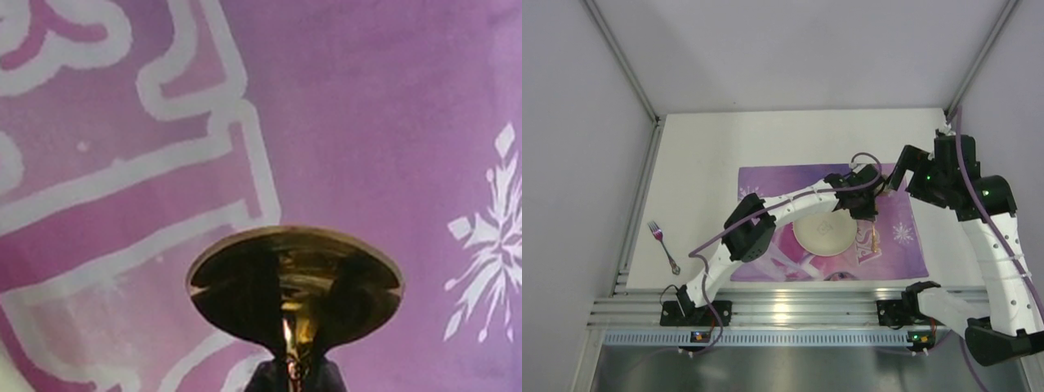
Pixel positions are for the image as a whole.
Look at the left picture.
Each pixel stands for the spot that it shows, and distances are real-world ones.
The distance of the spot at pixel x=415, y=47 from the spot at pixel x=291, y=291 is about 8.7 cm.
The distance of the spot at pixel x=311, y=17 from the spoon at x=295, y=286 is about 7.3 cm.
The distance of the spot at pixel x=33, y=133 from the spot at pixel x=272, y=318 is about 6.5 cm.
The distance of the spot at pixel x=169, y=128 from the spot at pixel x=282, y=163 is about 3.0 cm.
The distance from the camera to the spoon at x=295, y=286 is 12.6 cm.
